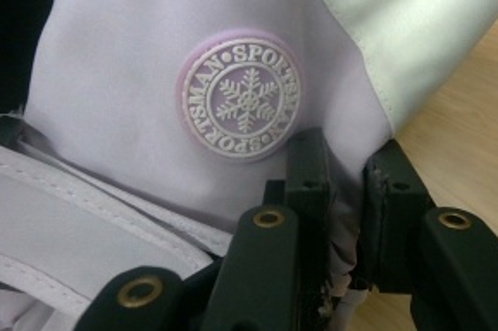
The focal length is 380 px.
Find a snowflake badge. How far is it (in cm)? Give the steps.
Position in the image: (238, 81)
Opposite edges: (240, 38), (240, 157)
Size in the image = 157 - 38 = 119 px
Real size ≈ 2.9 cm
Distance = focal length * real size / size in the image = 380 * 2.9 / 119 = 9.3 cm
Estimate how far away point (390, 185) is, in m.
0.080
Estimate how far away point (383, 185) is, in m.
0.083
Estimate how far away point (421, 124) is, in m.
0.305
